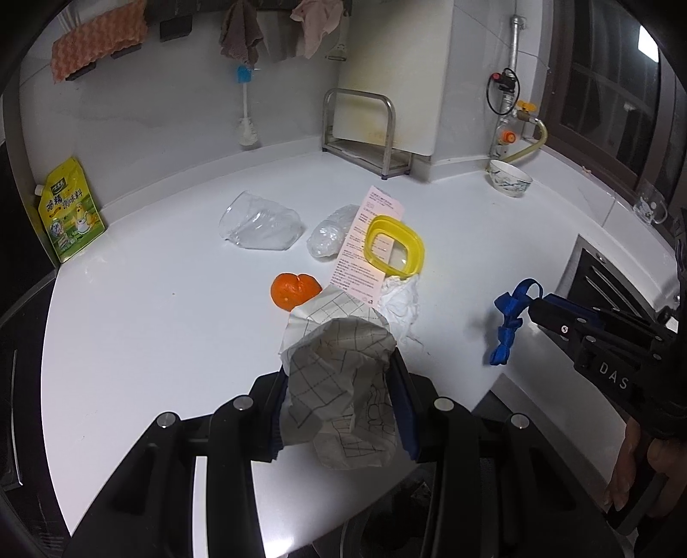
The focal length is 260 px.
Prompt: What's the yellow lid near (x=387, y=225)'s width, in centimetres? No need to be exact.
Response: approximately 7 centimetres

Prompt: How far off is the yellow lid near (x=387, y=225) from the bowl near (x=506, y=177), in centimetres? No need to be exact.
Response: approximately 40 centimetres

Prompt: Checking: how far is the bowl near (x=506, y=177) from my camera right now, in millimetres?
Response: approximately 474 millimetres

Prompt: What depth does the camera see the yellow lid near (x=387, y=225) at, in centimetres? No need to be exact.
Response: approximately 30 centimetres

